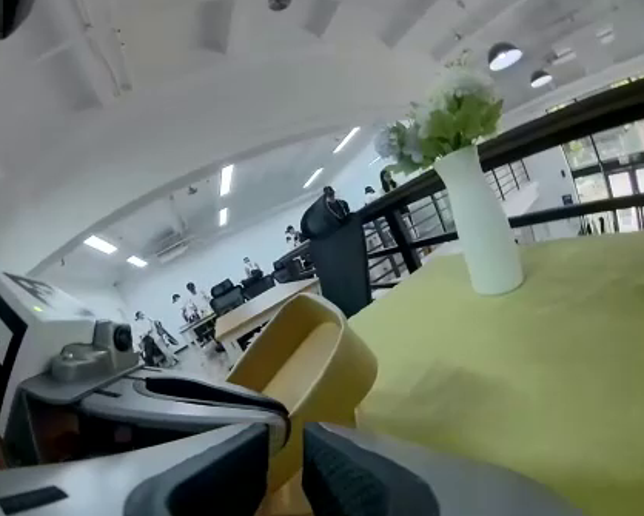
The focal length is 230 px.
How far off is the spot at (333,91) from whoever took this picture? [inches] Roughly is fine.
120

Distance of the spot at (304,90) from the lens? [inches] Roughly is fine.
112

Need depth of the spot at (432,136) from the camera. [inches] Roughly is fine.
13

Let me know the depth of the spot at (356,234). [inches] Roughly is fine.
39

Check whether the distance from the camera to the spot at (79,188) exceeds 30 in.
Yes

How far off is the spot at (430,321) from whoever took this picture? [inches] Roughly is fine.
15

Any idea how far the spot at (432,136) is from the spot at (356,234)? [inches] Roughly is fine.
26

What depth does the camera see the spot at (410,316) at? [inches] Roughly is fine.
17

